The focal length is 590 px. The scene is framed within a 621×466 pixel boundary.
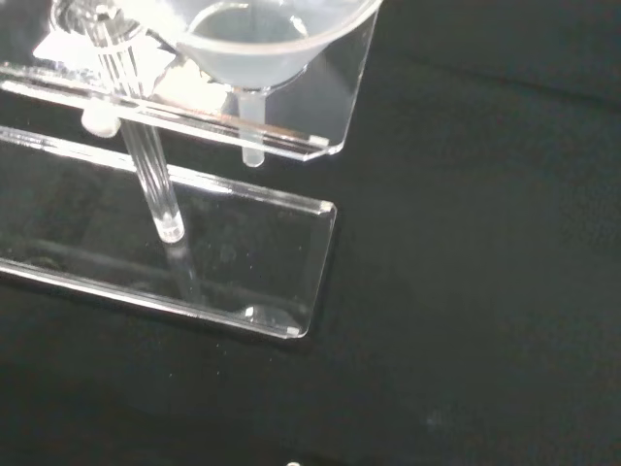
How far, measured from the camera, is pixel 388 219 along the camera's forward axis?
1.321 ft

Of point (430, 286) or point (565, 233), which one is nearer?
point (430, 286)

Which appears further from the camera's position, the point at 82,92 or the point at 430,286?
the point at 430,286

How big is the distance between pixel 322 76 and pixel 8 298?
254 mm

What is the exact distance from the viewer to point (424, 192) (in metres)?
0.41

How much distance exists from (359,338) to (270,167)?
136 millimetres

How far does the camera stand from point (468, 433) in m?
0.34

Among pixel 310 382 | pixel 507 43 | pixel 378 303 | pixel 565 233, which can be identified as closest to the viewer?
pixel 310 382

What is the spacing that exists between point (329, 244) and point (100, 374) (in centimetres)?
15.9

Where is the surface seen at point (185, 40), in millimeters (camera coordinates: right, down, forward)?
(-37, -56, 172)

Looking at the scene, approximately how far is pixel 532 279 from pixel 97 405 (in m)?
0.28

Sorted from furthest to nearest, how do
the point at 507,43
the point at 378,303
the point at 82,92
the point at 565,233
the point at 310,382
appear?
the point at 507,43, the point at 565,233, the point at 378,303, the point at 310,382, the point at 82,92

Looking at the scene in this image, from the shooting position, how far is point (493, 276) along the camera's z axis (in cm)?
38.9

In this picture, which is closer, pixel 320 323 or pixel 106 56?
pixel 106 56

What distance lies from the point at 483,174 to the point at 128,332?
26.3 centimetres

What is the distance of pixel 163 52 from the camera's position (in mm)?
220

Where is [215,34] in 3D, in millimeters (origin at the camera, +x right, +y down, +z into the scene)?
(-34, -70, 209)

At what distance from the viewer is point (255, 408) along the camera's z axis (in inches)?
13.32

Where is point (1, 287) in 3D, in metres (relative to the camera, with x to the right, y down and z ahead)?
(-0.188, 0.032, 0.360)

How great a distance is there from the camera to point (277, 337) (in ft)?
1.17

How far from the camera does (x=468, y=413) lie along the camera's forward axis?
0.35 m

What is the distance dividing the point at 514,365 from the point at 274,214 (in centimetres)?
17.9

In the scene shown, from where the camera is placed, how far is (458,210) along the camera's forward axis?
411 millimetres
